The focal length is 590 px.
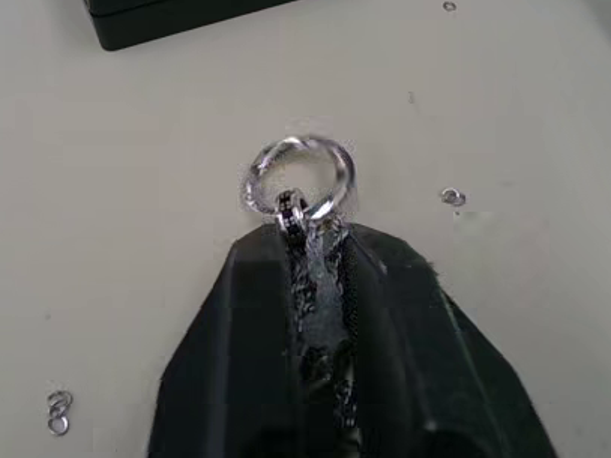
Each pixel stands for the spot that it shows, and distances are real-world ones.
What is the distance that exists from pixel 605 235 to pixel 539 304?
0.87 inches

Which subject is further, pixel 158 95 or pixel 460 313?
pixel 158 95

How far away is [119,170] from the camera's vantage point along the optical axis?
0.390ft

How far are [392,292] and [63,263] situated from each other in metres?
0.065

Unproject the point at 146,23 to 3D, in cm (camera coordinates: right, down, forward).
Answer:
(-3.7, -4.8, 13.3)

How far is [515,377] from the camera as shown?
0.070 m

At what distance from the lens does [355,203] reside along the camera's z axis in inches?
4.58

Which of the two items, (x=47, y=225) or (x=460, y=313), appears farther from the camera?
(x=47, y=225)

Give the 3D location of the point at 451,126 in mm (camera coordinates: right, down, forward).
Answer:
(31, -22, 129)

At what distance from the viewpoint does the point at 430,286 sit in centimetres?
7.6

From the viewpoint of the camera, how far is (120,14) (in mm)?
129

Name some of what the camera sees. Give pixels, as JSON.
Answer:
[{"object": "chain", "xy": [300, 189]}]

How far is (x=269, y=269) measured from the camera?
0.255 feet

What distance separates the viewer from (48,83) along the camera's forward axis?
131 millimetres

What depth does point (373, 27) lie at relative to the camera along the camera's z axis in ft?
0.477

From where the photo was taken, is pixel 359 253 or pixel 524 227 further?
pixel 524 227

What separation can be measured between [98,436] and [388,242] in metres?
0.055

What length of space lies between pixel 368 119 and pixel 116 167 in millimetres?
55
